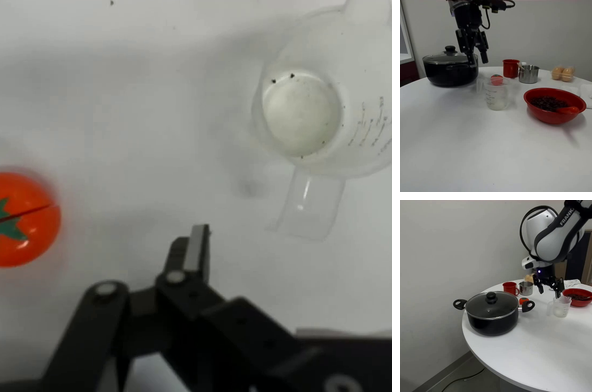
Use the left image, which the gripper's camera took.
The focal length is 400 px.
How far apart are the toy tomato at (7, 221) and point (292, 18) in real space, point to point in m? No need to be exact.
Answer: Point (292, 18) lies at a distance from the toy tomato at (7, 221) of about 0.23 metres.
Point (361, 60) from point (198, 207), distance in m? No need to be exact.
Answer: The 3D distance between point (361, 60) and point (198, 207) comes to 0.16 metres.
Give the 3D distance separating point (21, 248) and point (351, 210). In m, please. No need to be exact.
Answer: distance from point (21, 248) to point (351, 210) is roughly 0.23 metres
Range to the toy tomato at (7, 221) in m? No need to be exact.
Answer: From the lens, the toy tomato at (7, 221) is about 0.26 metres away.
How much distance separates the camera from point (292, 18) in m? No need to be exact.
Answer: The camera is separated from point (292, 18) by 0.28 metres.
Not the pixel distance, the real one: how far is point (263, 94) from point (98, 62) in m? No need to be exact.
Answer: Point (263, 94) and point (98, 62) sit about 0.12 metres from each other.
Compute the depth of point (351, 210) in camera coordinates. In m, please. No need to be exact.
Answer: The camera sees point (351, 210) at a depth of 0.29 metres.
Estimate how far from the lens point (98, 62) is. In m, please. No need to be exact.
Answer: As far as I can tell, point (98, 62) is 0.29 metres from the camera.
